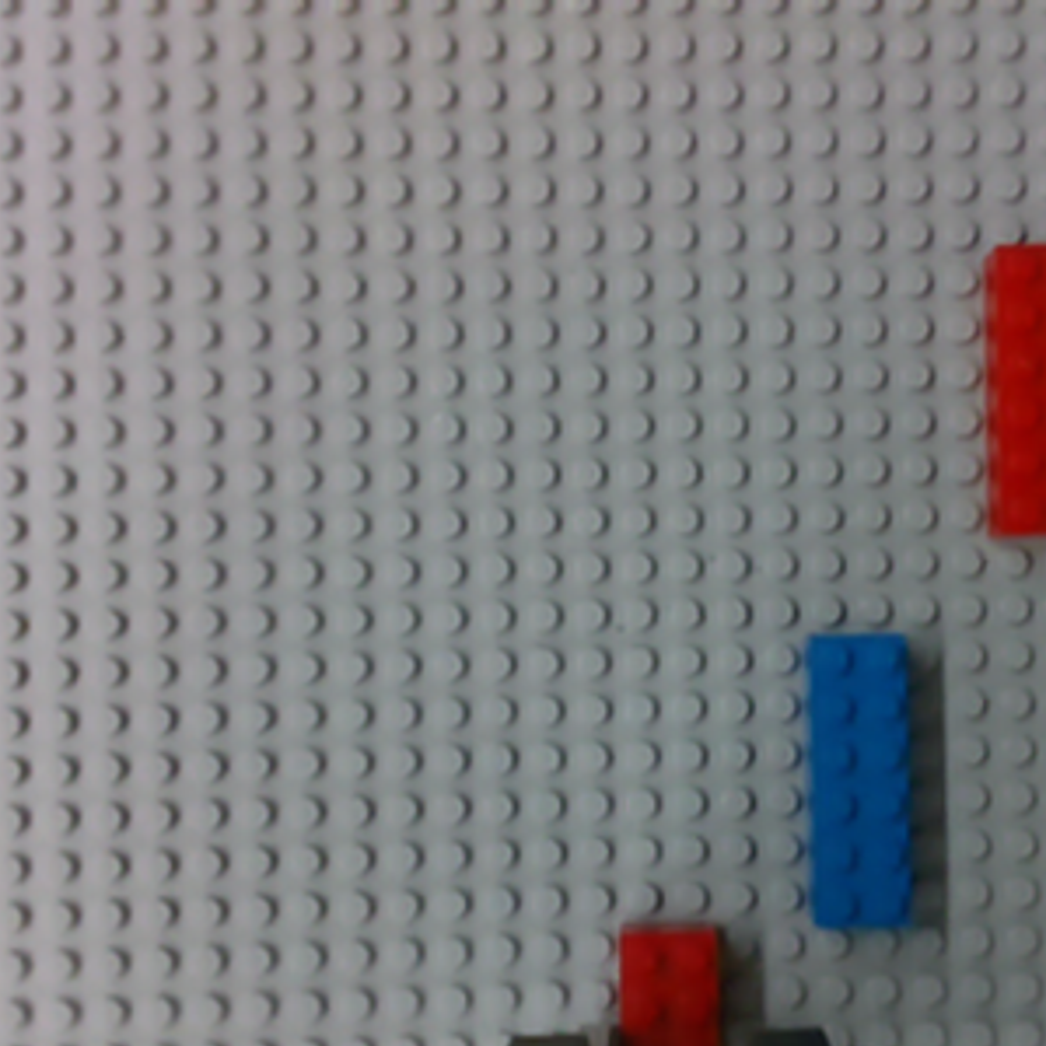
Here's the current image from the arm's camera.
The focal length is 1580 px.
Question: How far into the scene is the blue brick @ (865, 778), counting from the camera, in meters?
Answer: 0.255m

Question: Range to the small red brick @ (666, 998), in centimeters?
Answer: 25.4cm

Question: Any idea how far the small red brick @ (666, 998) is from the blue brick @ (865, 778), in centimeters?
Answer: 4.8cm

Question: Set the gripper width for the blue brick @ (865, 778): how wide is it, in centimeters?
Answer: 1.6cm

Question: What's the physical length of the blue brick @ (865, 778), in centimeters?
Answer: 4.7cm

